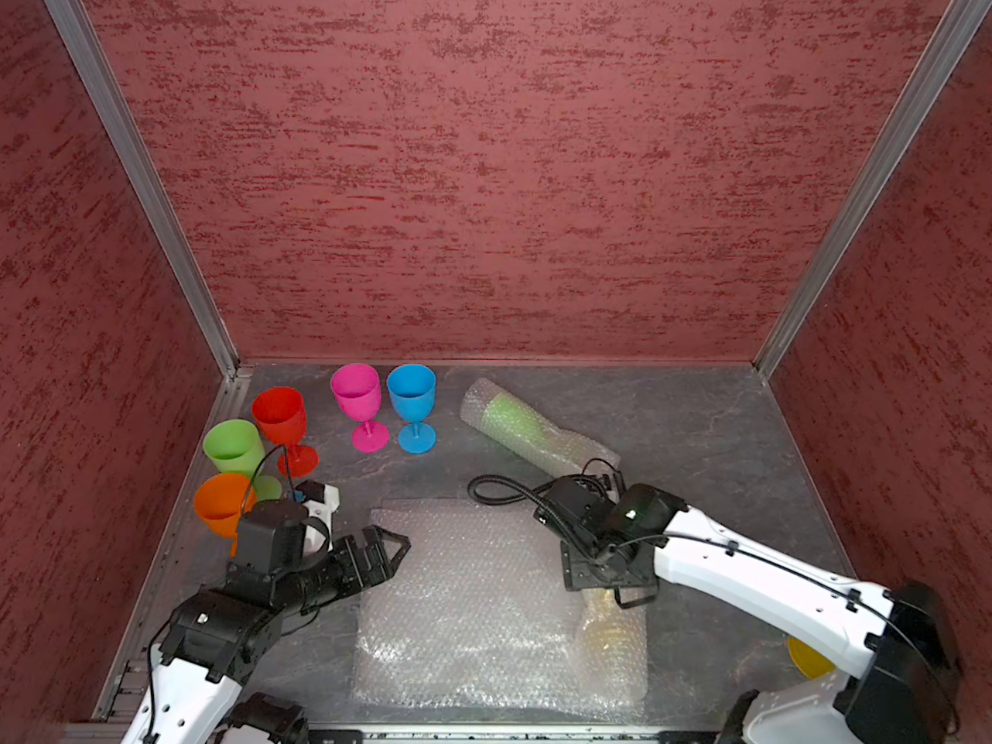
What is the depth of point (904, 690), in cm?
40.4
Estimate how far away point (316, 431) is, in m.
1.111
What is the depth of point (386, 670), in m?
0.803
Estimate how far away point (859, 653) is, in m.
0.431
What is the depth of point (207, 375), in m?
1.193
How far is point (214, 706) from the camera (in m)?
0.476
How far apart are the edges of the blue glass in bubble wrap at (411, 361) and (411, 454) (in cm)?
19.6
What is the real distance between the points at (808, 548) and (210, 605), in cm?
95.2
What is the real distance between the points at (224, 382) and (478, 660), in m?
0.844
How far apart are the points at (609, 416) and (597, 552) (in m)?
0.603
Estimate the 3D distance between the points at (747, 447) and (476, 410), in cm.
53.8
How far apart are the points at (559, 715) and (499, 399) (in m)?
0.534
